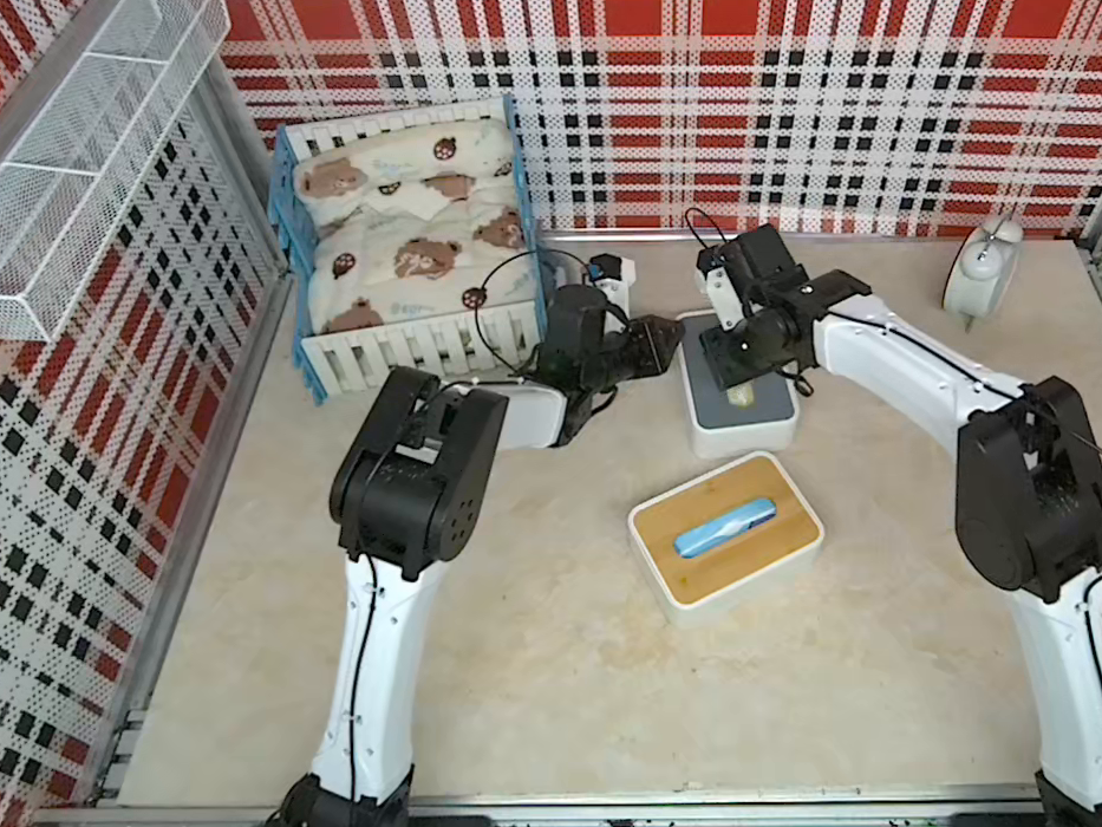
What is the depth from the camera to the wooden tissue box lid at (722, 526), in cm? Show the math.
Real size ≈ 17.9 cm
Opposite edges: (648, 561), (797, 490)
Size in the image = √((797 − 648)² + (561 − 490)²) = 165 px
Focal length ≈ 870 px
Depth = focal length × real size / size in the image = 870 × 17.9 / 165 = 94.4 cm
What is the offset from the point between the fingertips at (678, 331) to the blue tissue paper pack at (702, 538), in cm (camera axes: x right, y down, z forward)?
2.0, 21.3, -16.4
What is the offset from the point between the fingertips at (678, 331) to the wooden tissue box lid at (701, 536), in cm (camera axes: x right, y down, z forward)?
1.9, 21.2, -16.3
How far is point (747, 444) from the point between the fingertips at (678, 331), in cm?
16.4
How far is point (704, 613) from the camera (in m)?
0.853
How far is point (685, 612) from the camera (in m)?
0.857
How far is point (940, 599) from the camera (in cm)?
91.1
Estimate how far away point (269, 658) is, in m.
0.867
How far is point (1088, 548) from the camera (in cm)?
60.2
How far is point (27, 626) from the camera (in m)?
0.777
